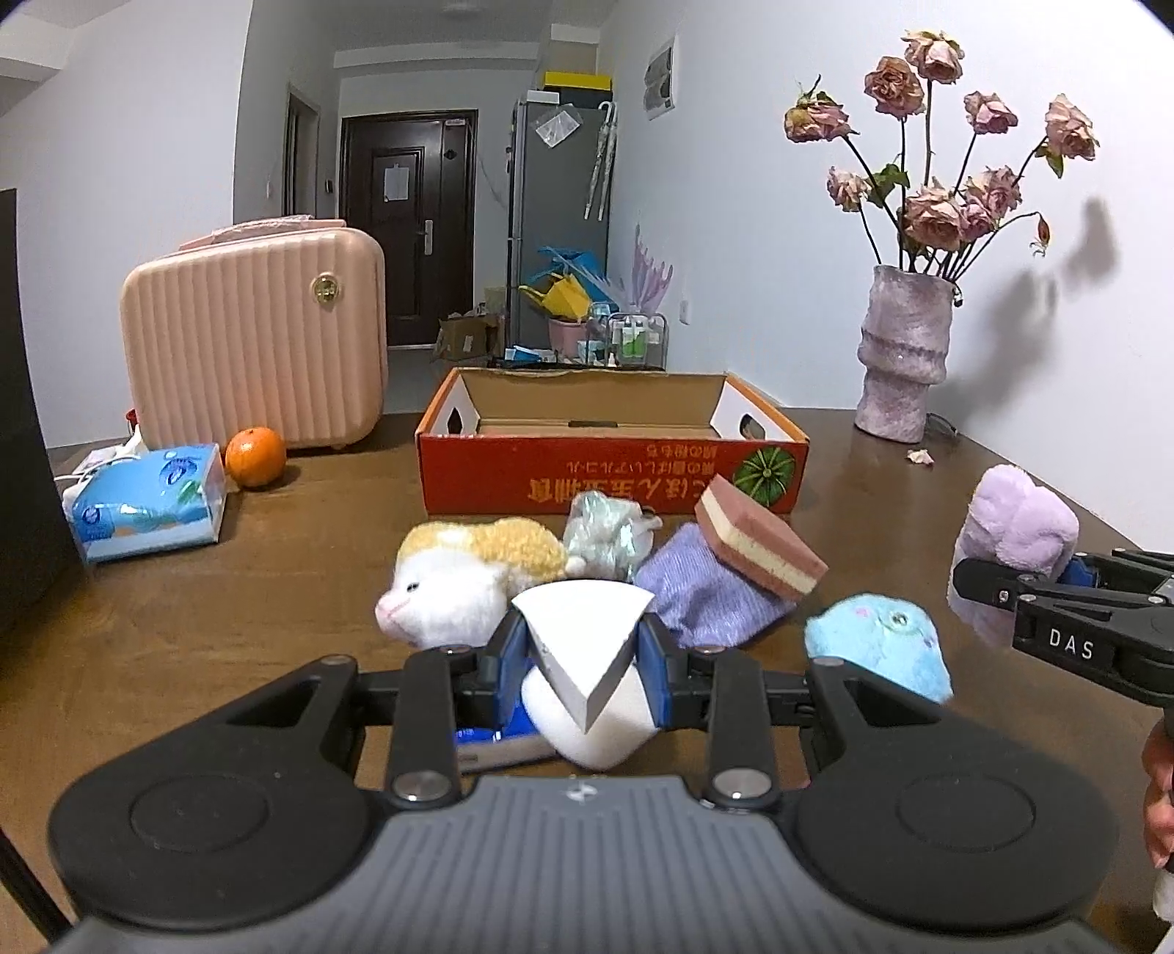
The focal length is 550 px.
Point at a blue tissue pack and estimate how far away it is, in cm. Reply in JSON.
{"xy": [147, 503], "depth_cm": 33.6}
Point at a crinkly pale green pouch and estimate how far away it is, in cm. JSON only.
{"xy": [606, 533], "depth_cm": 34.2}
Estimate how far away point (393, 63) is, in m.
3.286
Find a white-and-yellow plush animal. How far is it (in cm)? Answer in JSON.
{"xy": [459, 577], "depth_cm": 25.0}
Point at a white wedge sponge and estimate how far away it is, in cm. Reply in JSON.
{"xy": [580, 646], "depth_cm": 13.4}
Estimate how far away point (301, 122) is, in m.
2.924
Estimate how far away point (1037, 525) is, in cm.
16.9
